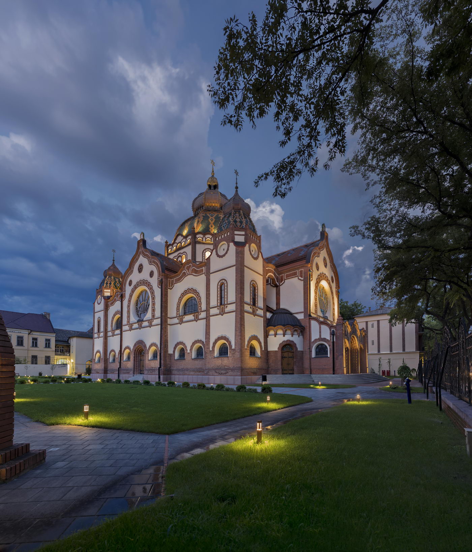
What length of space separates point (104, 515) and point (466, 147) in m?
11.7

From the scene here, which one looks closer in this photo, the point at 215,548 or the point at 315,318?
the point at 215,548

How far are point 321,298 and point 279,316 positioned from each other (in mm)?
6299

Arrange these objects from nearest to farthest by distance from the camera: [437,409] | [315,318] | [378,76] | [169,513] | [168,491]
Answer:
[169,513]
[168,491]
[378,76]
[437,409]
[315,318]

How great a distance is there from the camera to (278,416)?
11.0 metres

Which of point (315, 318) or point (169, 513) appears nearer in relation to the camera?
point (169, 513)

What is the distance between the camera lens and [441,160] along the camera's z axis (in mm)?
10008

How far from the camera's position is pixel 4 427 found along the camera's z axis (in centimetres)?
536

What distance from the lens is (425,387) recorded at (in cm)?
1942

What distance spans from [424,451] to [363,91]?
7.17 metres

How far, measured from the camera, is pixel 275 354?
95.7 feet

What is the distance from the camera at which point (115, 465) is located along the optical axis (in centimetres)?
568

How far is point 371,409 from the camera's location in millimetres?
11398

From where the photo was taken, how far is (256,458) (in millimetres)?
5734

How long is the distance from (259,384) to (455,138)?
20.9 metres

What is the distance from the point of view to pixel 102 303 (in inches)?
1738

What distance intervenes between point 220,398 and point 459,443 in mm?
10797

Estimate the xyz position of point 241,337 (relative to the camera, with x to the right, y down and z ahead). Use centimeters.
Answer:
(47, 495, 2648)

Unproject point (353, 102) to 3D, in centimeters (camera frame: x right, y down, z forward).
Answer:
(335, -492, 934)

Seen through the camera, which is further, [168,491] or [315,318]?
[315,318]

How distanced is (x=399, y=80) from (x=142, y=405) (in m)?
13.7

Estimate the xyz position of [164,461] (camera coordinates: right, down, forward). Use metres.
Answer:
(-1.29, 3.34, 5.93)

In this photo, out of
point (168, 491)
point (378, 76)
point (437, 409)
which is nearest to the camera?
point (168, 491)
